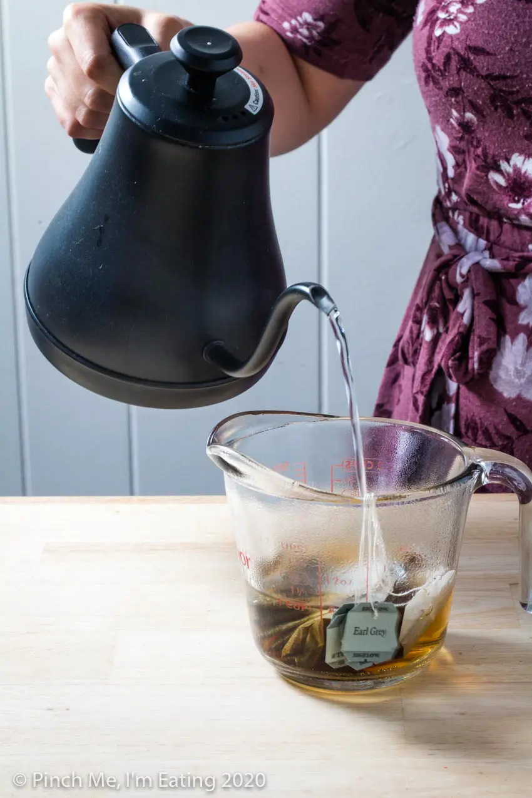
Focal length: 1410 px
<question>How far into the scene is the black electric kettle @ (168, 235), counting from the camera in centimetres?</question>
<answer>about 71.6 cm</answer>
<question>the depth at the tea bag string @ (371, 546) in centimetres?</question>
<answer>about 69.7 cm</answer>
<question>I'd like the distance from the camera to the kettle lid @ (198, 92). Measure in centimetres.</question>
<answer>about 70.2 cm</answer>
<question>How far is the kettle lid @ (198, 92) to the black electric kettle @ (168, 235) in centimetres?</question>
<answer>about 7.2 cm</answer>
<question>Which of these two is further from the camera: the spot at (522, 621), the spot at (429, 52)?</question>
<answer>the spot at (429, 52)</answer>
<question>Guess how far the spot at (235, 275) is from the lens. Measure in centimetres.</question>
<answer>about 73.2 cm</answer>
